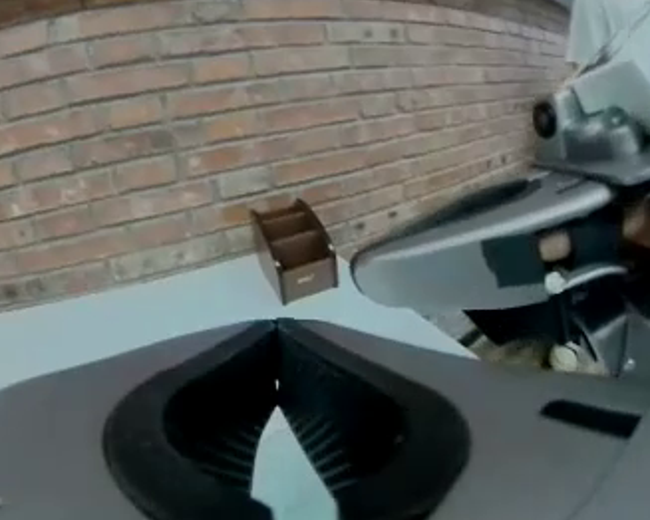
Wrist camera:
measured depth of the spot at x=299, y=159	609 mm
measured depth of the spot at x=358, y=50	575 mm
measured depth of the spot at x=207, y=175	530 mm
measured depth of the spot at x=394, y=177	756 mm
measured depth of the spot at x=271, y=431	302 mm
